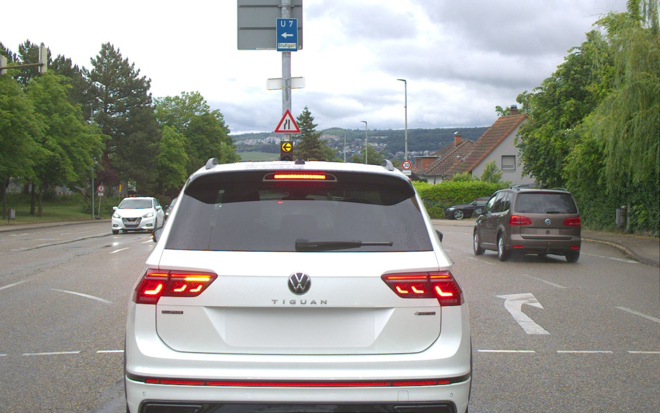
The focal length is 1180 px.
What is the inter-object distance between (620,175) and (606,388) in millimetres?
26156

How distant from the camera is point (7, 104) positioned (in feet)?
214

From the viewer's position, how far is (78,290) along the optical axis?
18.4m

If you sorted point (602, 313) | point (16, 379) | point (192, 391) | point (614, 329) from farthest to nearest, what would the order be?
point (602, 313) > point (614, 329) > point (16, 379) > point (192, 391)

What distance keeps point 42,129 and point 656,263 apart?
1815 inches

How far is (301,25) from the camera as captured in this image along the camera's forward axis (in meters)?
35.5

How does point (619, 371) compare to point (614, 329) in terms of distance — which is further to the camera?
point (614, 329)

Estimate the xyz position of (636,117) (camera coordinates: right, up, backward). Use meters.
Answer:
(8.83, 2.41, -33.68)

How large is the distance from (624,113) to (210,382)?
1212 inches

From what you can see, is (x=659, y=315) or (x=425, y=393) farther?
(x=659, y=315)

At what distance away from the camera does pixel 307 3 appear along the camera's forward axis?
117ft

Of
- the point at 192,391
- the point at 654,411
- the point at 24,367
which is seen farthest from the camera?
the point at 24,367

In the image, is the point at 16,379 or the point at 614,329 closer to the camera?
the point at 16,379

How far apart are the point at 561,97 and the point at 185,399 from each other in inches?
1748

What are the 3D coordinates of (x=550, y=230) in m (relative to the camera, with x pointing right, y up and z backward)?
(4.58, -0.58, -24.30)

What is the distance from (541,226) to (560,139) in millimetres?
23765

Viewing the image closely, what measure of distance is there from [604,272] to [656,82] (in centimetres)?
1279

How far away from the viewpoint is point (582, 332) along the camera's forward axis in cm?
1285

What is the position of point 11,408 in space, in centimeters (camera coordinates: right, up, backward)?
(-221, -143, -822)

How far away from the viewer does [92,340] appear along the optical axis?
39.0 feet

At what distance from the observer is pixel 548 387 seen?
30.3 ft

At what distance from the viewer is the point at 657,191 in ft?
126

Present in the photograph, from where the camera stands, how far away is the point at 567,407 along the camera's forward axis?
330 inches
